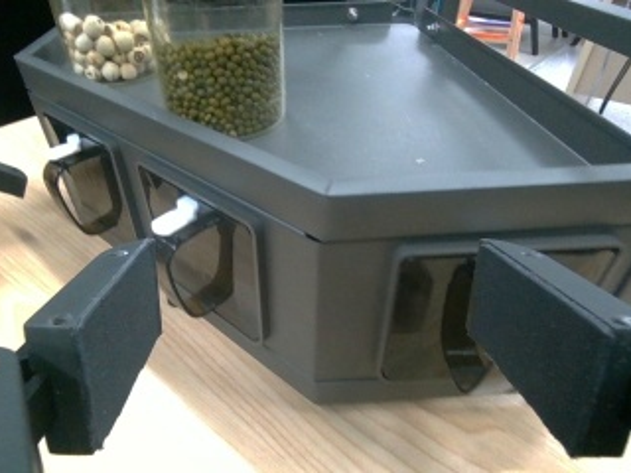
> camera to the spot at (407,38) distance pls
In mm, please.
379 mm
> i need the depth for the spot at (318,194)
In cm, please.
14.8 cm
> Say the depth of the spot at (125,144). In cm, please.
22.4 cm
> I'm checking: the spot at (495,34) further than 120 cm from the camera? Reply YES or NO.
YES
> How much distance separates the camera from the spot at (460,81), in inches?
11.9 in
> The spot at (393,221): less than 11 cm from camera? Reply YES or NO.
NO
